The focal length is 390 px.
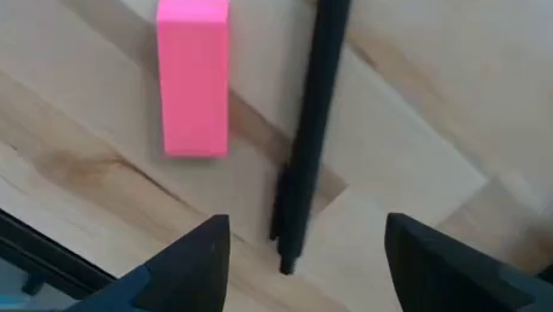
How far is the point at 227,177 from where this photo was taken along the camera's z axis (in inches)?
5.60

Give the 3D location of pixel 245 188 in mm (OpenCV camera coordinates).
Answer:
(-11, 12, 144)

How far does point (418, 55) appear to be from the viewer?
125mm

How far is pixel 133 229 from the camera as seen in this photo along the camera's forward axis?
0.152 metres

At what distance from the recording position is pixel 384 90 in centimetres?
12.9

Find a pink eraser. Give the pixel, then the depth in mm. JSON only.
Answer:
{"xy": [193, 75], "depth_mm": 125}

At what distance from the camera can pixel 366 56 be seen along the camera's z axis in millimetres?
125

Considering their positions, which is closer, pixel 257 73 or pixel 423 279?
pixel 423 279

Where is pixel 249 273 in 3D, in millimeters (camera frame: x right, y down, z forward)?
(-11, 49, 160)

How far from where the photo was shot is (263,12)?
0.120 meters

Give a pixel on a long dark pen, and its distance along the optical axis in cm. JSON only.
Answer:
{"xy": [312, 94], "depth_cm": 12.9}

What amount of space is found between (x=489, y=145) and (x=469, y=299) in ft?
0.282

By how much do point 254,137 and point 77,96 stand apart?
0.061 m

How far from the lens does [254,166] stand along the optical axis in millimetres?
140

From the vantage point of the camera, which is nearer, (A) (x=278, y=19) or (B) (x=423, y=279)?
(B) (x=423, y=279)

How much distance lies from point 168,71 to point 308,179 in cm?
5.9

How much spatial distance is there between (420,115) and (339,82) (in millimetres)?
30

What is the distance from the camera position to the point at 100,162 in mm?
140
